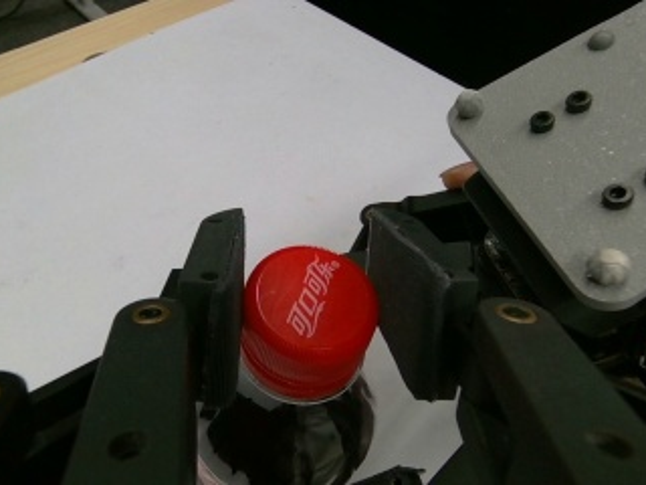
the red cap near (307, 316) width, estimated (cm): 3
